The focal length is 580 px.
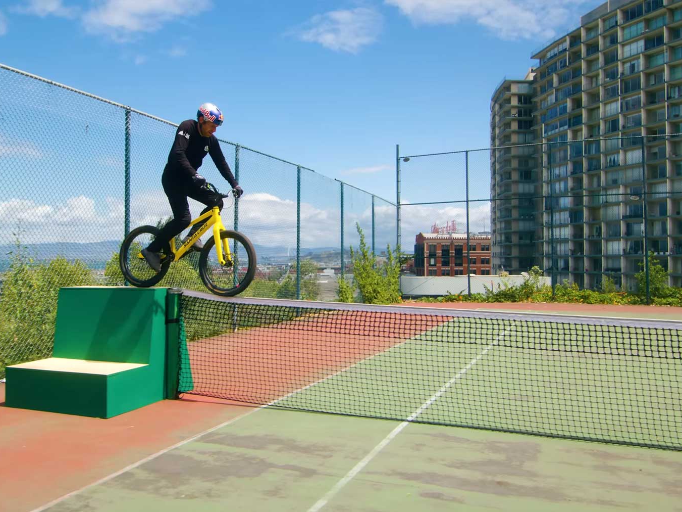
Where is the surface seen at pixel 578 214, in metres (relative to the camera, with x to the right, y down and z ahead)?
(27.56, -4.82, 69.37)

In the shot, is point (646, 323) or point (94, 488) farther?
point (646, 323)

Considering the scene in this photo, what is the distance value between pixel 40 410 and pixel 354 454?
127 inches

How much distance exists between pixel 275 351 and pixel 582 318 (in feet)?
16.0

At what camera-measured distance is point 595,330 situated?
6419 mm

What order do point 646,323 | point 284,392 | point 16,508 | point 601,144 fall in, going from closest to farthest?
point 16,508, point 646,323, point 284,392, point 601,144

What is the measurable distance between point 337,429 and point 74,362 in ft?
9.60

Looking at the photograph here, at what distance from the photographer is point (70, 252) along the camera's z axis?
7.35m

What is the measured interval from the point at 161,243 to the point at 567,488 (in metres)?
4.40

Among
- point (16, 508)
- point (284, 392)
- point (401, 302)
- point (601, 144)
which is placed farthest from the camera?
point (601, 144)

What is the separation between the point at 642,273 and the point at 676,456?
1700 cm

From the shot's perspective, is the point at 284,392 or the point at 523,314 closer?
the point at 523,314

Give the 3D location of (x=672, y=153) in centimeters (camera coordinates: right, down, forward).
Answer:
(3421, -1055, 6233)

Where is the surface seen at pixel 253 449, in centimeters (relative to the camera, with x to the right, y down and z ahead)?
(-68, 149, 444)

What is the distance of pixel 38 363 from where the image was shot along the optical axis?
5.81m

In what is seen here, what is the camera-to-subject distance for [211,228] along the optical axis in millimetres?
6247

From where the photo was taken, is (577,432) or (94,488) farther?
(577,432)

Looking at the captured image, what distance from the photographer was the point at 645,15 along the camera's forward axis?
6613cm

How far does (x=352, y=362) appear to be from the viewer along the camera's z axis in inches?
334

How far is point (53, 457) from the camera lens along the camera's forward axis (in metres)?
4.13

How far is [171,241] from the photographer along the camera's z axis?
20.5ft

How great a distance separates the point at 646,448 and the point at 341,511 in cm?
283

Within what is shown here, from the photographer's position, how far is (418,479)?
12.7 feet
